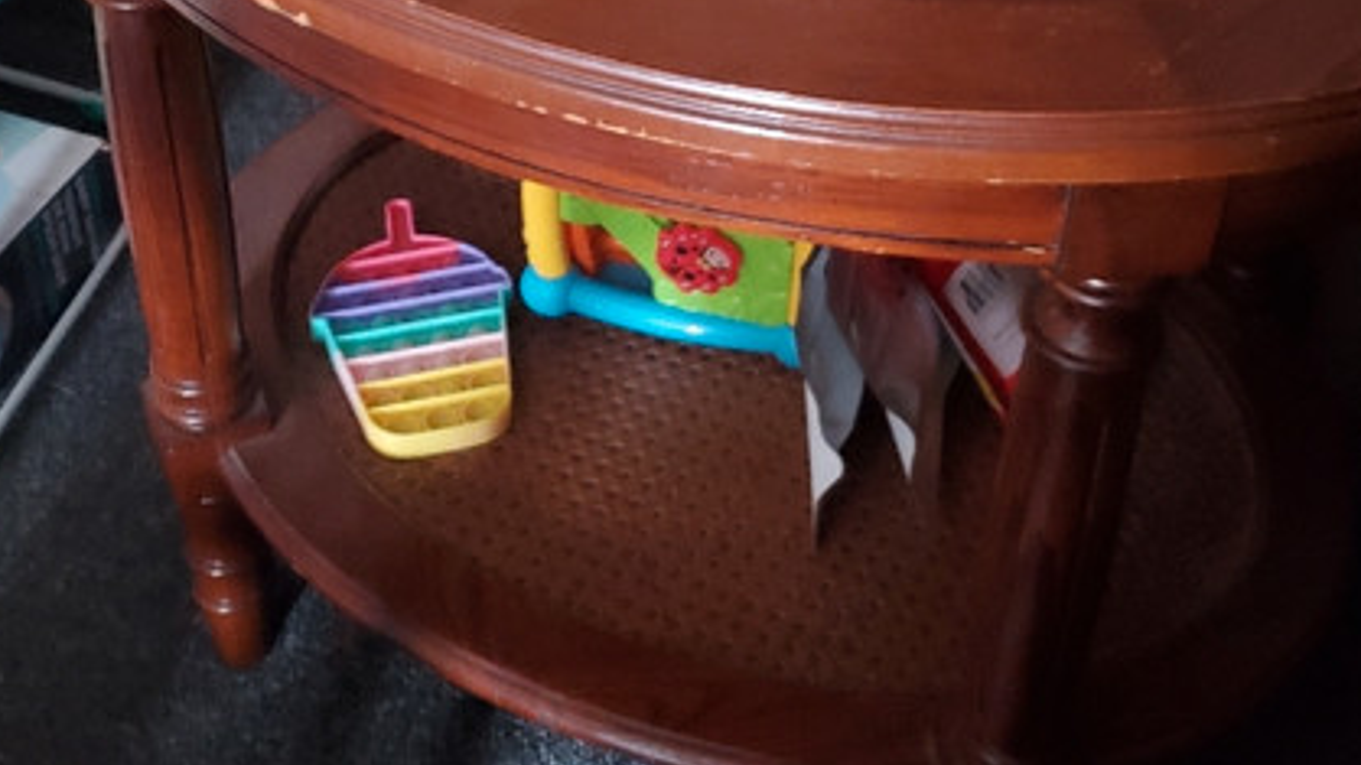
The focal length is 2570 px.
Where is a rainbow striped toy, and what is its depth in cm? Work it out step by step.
Pixel: (418, 340)
Edge pixels: (385, 206), (450, 454)
Size in pixels = sqrt((450 - 385)^2 + (454 - 206)^2) = 256 px
True size: about 13.1 cm
Distance = focal length * true size / size in pixels = 2570 * 13.1 / 256 = 131.5 cm
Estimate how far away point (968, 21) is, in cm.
90.7
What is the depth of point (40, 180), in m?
1.578
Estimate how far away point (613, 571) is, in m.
1.240
